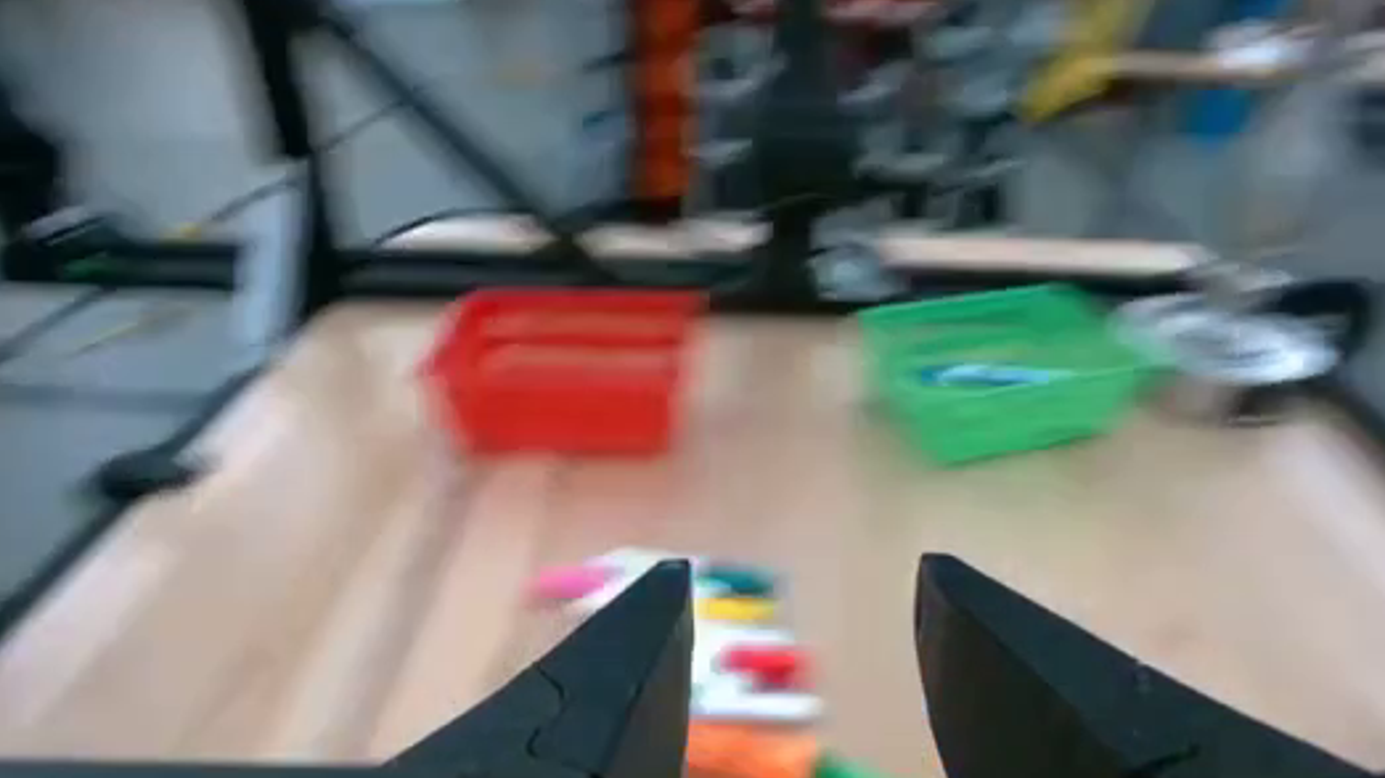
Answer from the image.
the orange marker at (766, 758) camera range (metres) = 0.32
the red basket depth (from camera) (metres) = 0.57
